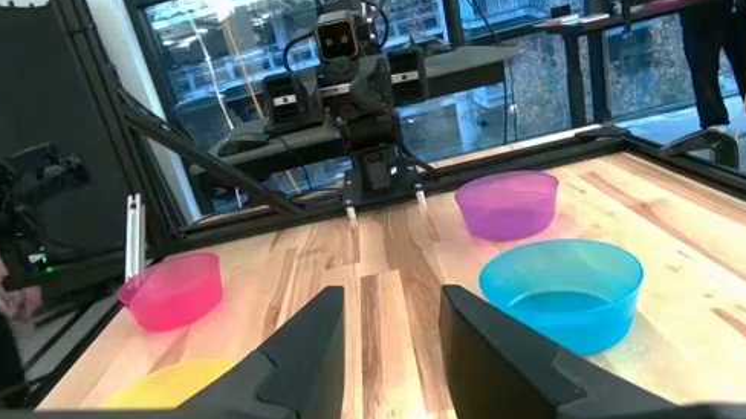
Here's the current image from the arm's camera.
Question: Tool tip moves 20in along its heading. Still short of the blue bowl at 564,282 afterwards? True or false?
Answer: false

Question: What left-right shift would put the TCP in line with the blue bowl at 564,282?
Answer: right by 6.9in

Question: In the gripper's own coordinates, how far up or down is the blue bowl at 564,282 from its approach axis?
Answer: down by 5.8in

